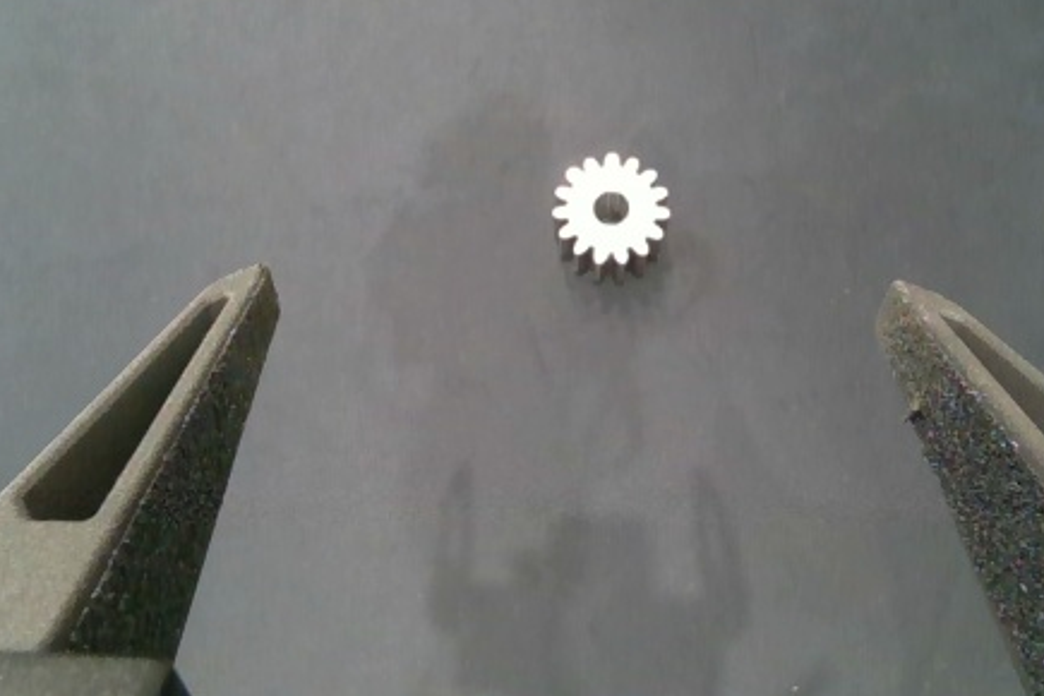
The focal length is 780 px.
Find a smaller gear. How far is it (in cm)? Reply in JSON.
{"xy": [613, 214], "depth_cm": 36.0}
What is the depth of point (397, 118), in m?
0.391
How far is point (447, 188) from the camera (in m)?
0.381
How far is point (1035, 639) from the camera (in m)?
0.086
